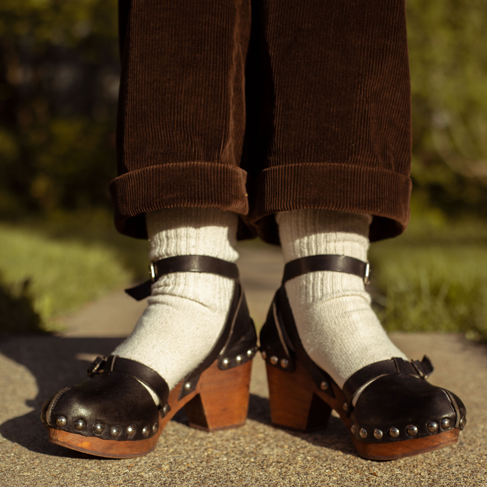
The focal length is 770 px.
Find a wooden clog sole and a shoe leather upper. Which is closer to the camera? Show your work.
Wooden clog sole: pixel (197, 405), depth ~ 72.3 cm
Shoe leather upper: pixel (105, 407), depth ~ 63.5 cm
Comparison: 63.5 < 72.3
Closer: shoe leather upper
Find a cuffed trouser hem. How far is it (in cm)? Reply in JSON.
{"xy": [332, 194], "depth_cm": 67.0}
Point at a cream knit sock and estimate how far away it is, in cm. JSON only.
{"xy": [184, 292], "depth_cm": 72.0}
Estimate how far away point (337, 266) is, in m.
0.711
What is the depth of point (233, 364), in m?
0.740
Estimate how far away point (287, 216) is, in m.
0.734
